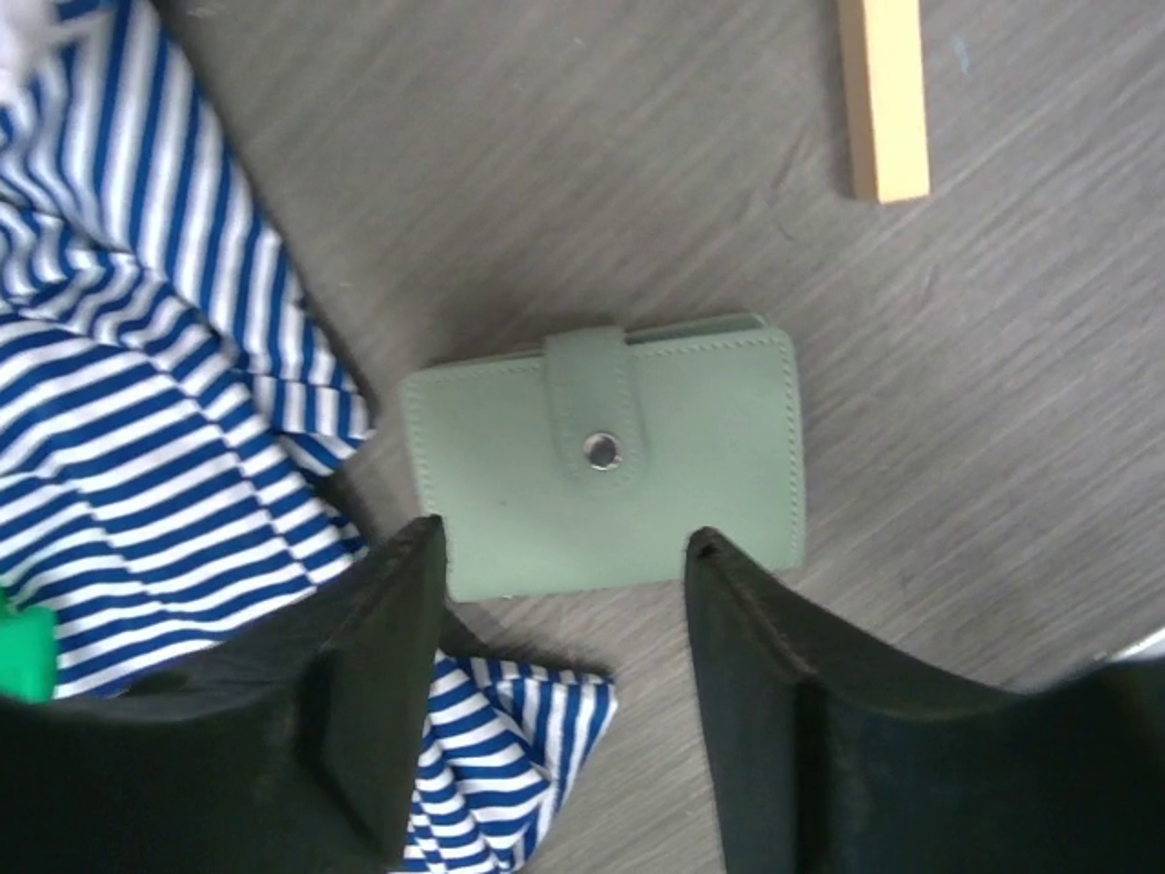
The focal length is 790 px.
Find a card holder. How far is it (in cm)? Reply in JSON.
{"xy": [608, 457], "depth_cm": 20.6}
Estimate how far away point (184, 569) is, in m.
0.237
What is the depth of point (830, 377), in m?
0.227
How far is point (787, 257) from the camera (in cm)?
21.7
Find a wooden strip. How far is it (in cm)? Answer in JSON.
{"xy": [881, 93], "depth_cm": 18.1}
